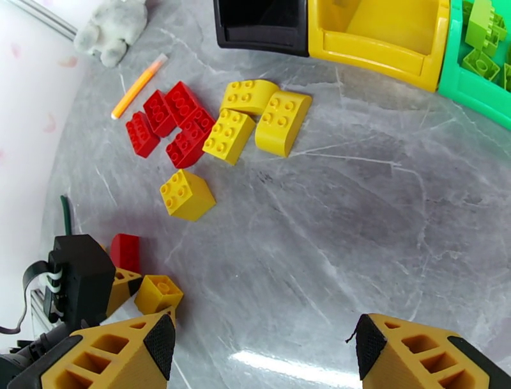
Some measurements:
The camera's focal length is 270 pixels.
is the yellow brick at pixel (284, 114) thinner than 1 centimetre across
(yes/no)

no

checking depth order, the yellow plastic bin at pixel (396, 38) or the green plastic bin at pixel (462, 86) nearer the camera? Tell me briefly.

The green plastic bin, it seems.

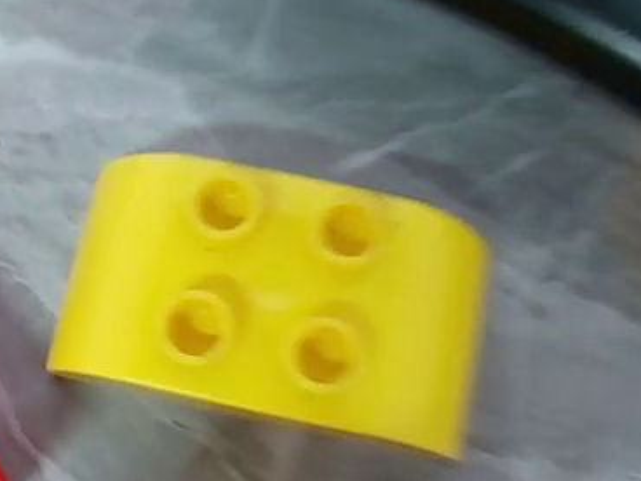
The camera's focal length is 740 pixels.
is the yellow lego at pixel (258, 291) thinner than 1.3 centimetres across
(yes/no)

no

